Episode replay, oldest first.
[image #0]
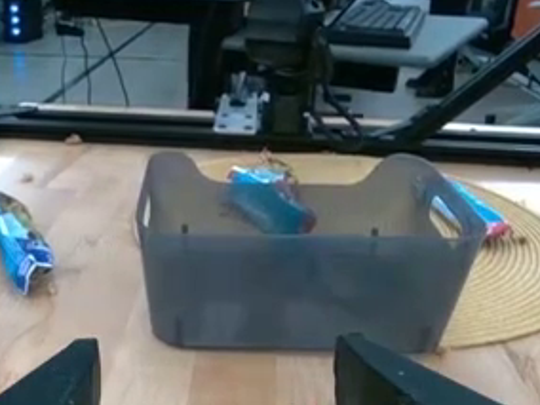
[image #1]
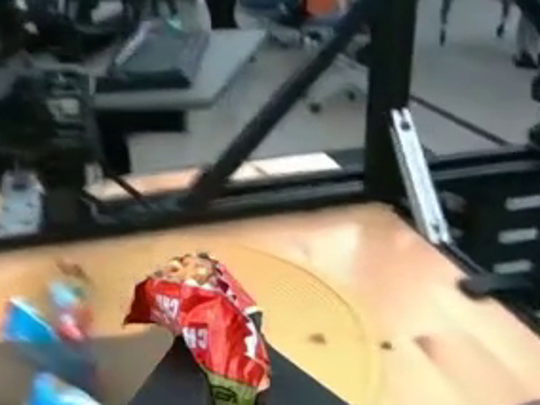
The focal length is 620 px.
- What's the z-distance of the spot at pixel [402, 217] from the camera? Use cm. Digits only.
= 70.6
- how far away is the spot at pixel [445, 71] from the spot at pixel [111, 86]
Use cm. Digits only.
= 379.1
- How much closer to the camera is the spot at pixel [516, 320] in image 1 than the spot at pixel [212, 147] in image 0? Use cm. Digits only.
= 21.2
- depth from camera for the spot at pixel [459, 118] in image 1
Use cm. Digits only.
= 351.0
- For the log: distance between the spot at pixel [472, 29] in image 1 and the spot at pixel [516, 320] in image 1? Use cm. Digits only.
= 548.8
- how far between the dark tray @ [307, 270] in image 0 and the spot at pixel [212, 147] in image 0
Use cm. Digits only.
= 41.1
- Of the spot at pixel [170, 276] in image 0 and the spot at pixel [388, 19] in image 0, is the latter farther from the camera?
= Yep.
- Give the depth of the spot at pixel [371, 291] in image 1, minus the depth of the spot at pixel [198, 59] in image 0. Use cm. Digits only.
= -63.5
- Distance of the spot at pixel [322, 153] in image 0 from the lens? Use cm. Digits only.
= 75.0
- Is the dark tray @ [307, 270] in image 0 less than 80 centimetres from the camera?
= Yep.
